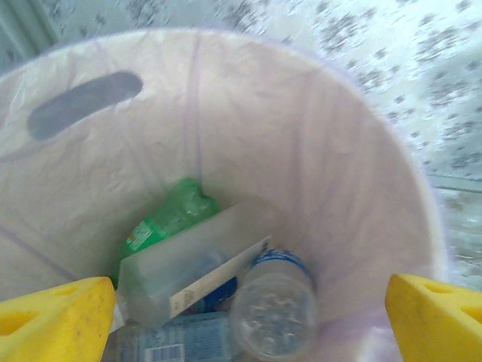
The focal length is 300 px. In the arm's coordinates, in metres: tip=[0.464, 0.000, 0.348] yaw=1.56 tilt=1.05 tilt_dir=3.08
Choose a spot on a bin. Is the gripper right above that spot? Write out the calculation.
Bin: pixel (361, 151)
Going straight down, the gripper lands at: (231, 349)
Offset right in the image ≈ 0.078 m
Offset up in the image ≈ 0.102 m
Image right, in the arm's axes = (cos(yaw), sin(yaw)) = (cos(1.56), sin(1.56)) = (0.011, 1.000)
Image up, in the arm's axes = (-sin(yaw), cos(yaw)) = (-1.000, 0.011)
Move = offset right × image right + offset up × image up = 0.078 × (0.011, 1.000) + 0.102 × (-1.000, 0.011) = (-0.101, 0.079) m
New position = tip + move = (0.464, 0.000) + (-0.101, 0.079) = (0.363, 0.079) m
Distance to move = √((-0.101)² + 0.079²) = 0.128 m
Lined up (within 0.02 m)? 0.128 ≥ 0.02, so no
